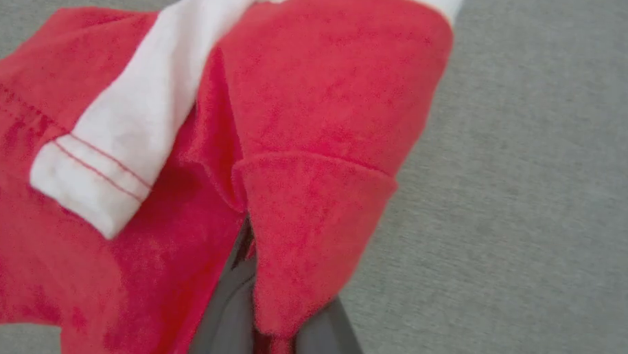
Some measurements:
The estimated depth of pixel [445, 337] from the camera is 16 centimeters.
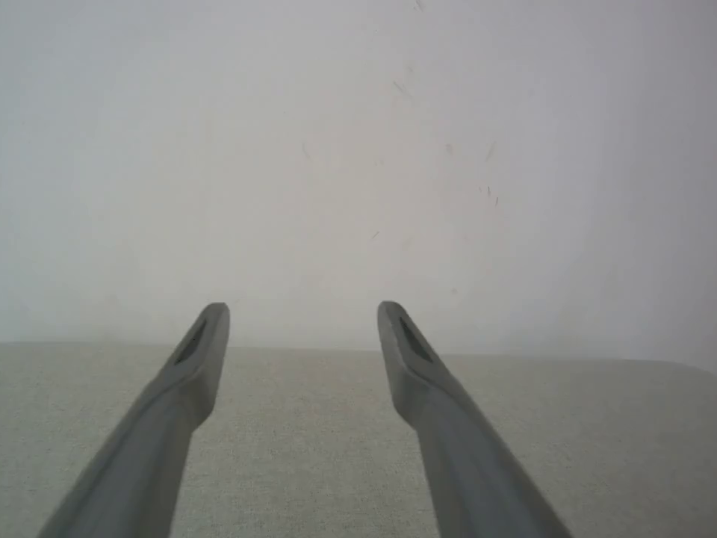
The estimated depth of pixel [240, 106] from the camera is 44 centimeters.
